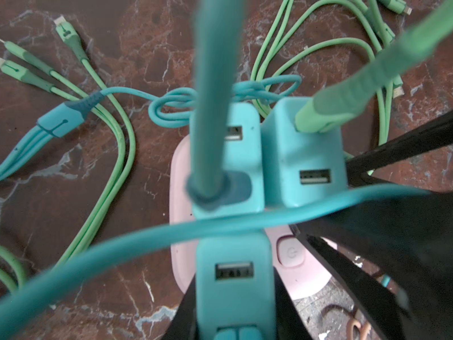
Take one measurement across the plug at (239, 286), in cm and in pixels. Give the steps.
True span ≈ 2.5 cm
Edge pixels: (196, 287), (274, 286)
Span in the image = √((274 - 196)² + (287 - 286)²) = 78 px
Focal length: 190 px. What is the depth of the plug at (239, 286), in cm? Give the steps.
Distance from the camera = focal length · true span / span in the image = 190 · 2.5 / 78 = 6.1 cm
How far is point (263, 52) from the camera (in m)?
0.15
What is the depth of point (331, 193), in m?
0.07
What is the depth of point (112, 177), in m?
0.13
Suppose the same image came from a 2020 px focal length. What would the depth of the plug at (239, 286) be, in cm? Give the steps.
Distance from the camera = focal length · true span / span in the image = 2020 · 2.5 / 78 = 64.7 cm
